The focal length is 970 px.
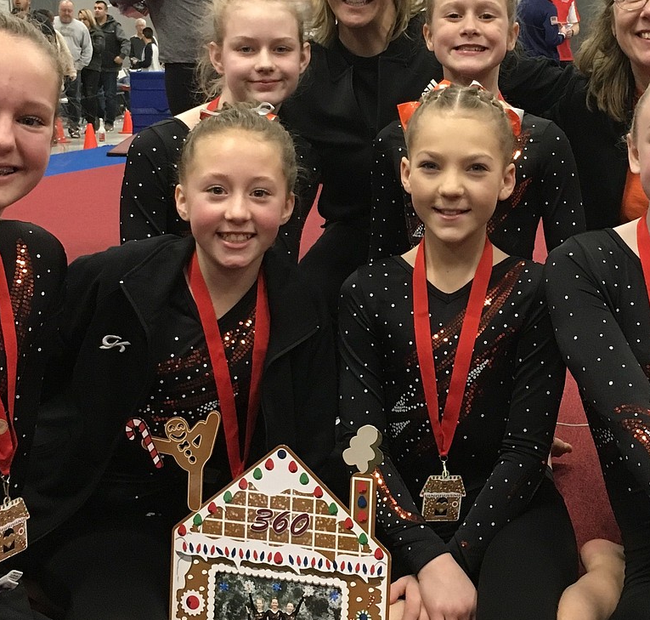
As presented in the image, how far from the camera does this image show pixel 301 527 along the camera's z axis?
4.69ft

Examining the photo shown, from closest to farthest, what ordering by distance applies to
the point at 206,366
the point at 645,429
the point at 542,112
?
1. the point at 645,429
2. the point at 206,366
3. the point at 542,112

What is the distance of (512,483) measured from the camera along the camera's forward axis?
1.63 meters

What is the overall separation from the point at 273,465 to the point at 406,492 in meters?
0.31

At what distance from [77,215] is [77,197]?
0.72m

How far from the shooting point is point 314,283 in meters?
1.81

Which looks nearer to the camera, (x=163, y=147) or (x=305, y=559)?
(x=305, y=559)

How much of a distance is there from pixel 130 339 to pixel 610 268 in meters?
0.80

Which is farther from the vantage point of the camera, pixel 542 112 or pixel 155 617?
pixel 542 112

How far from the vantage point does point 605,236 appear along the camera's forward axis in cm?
160

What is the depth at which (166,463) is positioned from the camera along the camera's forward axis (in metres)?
1.71

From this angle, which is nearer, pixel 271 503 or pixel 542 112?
pixel 271 503

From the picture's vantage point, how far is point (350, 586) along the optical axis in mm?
1413

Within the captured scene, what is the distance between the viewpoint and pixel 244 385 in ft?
5.53

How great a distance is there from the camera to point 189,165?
173 centimetres

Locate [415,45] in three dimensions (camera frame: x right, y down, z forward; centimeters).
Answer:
(22, -64, 238)

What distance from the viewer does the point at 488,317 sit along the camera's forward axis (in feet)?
5.53

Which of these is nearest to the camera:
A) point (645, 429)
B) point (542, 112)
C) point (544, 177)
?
point (645, 429)

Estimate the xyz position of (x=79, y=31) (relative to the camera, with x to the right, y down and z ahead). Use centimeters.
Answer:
(-254, -289, 1039)

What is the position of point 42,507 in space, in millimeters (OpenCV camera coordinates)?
(-467, 328, 1630)

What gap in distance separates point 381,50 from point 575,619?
1.46m

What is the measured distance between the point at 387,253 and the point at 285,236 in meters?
0.23

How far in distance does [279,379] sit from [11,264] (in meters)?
0.47
